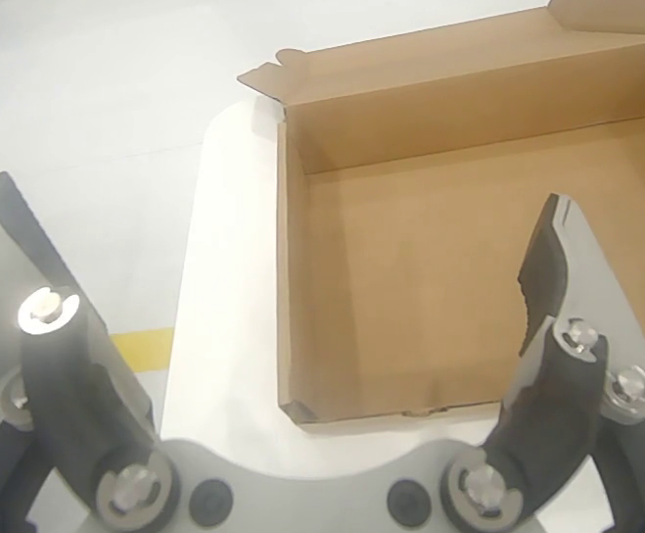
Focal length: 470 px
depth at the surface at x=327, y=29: 167.3 centimeters
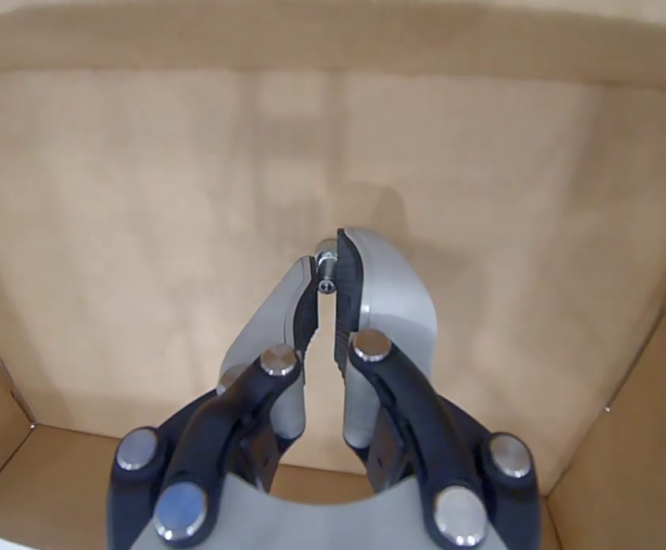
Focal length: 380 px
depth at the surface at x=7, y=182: 13.1 centimeters
